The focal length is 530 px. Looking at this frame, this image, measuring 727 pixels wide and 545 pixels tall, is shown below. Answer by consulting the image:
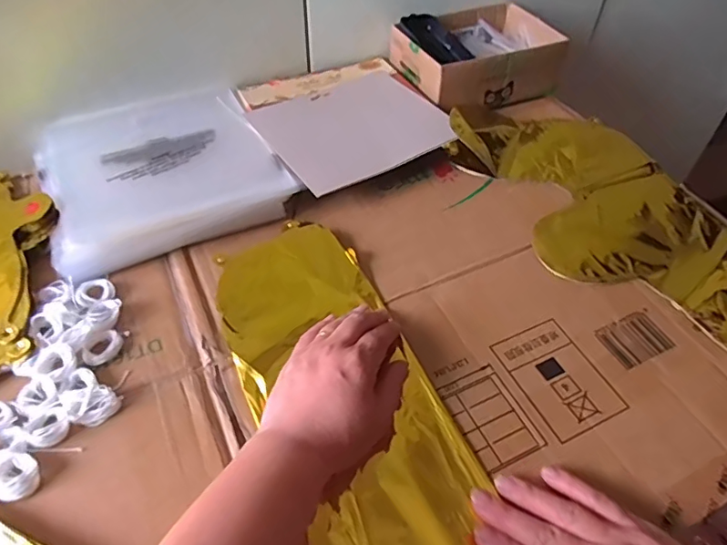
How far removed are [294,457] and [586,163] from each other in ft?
1.536

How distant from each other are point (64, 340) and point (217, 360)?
0.120m

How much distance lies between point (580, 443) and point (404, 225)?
0.820 ft

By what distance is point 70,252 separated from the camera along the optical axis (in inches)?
17.66

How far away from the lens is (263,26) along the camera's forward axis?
71.0 cm

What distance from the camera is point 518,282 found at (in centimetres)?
47.6

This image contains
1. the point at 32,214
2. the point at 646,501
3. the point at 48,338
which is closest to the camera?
the point at 646,501

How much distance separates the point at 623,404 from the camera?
0.400 metres

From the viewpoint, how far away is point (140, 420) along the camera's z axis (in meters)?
0.379

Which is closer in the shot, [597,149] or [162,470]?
[162,470]

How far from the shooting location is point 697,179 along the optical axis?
1.751 meters

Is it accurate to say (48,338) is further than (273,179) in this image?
No

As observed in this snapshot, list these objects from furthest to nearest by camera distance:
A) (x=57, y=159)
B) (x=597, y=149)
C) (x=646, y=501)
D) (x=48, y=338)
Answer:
(x=597, y=149)
(x=57, y=159)
(x=48, y=338)
(x=646, y=501)

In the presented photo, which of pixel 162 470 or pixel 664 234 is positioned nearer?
pixel 162 470

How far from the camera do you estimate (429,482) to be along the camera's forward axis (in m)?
0.357

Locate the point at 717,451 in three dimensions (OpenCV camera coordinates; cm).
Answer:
(25.6, 12.9, 38.0)

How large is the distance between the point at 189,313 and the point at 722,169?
6.131 ft

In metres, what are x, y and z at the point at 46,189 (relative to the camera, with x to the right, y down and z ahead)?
(-0.312, -0.082, 0.517)

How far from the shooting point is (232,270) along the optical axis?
0.471 meters

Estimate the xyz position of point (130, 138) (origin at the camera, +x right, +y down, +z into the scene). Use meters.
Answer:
(-0.252, -0.145, 0.569)

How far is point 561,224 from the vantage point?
0.516 metres

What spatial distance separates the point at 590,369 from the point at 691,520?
0.118 m

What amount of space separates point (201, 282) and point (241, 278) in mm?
37
